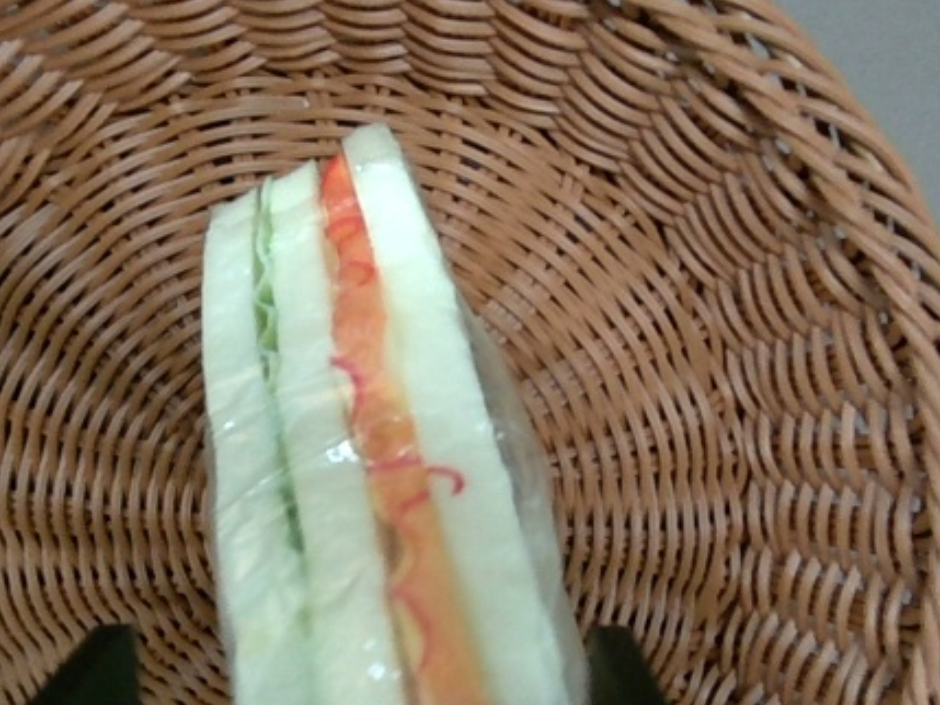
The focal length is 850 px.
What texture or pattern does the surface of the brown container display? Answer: The surface displays a woven pattern of interlaced strands.
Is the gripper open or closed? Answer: Open
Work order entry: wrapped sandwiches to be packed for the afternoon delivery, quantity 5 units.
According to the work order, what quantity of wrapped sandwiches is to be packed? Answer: The work order specifies a quantity of 5 units.
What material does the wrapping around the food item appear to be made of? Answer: Clear plastic film
left/right + up/down from the gripper axis to the sandwich at pixel (373, 561)
Answer in centimeters. Answer: right 0.3 / up 3.1
